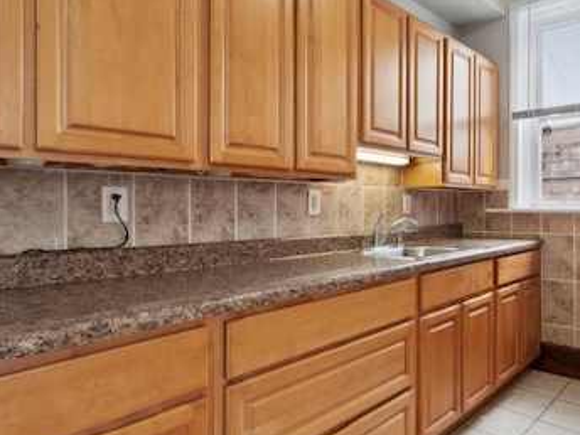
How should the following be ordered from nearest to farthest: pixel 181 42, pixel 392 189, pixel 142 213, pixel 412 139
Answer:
pixel 181 42
pixel 142 213
pixel 412 139
pixel 392 189

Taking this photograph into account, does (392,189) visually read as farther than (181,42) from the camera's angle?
Yes

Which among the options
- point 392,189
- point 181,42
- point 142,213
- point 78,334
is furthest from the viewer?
point 392,189

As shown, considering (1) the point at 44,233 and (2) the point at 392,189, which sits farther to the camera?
(2) the point at 392,189

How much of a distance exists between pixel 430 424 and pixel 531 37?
8.34 feet

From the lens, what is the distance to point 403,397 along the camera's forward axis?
1.66 m

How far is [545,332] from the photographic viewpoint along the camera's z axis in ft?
8.53

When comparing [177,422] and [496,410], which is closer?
[177,422]

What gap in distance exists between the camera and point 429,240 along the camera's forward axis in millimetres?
2736

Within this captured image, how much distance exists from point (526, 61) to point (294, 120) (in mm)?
2069

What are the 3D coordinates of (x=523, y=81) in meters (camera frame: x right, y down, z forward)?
(1.66, -0.96, 2.67)

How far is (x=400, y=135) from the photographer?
2070mm

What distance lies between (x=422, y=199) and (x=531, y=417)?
4.64ft

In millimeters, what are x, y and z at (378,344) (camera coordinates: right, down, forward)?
(338, 462, 1530)

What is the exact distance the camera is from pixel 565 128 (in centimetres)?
251

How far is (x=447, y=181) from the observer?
2.36 meters

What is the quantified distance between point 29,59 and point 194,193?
71cm

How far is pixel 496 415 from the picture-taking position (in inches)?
84.4

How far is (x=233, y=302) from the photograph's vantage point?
115 centimetres

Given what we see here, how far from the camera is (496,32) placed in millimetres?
2785

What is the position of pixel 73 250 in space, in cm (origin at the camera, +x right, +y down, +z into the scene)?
(-65, 10, 147)

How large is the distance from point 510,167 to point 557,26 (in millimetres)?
1005

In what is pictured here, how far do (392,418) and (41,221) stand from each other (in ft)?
4.53
